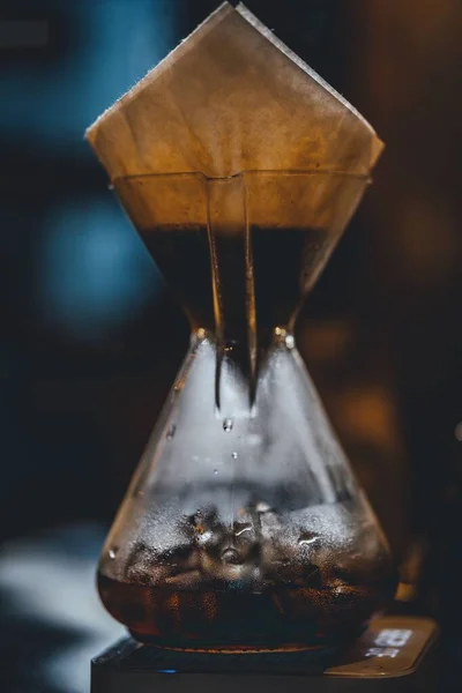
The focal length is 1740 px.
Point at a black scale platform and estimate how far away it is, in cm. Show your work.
Location: (282, 672)
Opposite edges: (91, 676), (434, 658)
Size in pixels = sqrt((434 - 91)^2 + (676 - 658)^2) = 343 px
True size ≈ 15.4 cm
Depth = focal length * true size / size in pixels = 1740 * 15.4 / 343 = 78.1 cm
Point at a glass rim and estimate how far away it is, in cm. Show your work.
Location: (250, 173)
Opposite edges: (111, 180), (367, 173)
Size in pixels = sqrt((367 - 111)^2 + (180 - 173)^2) = 256 px
True size ≈ 12.1 cm
Depth = focal length * true size / size in pixels = 1740 * 12.1 / 256 = 82.2 cm
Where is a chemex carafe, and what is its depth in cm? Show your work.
Location: (244, 430)
Opposite edges: (240, 173), (247, 648)
Size in pixels = sqrt((247 - 240)^2 + (648 - 173)^2) = 475 px
True size ≈ 22.0 cm
Depth = focal length * true size / size in pixels = 1740 * 22.0 / 475 = 80.6 cm
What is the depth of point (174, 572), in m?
0.79
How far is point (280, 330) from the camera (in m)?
0.83
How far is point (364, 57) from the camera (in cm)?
109.9
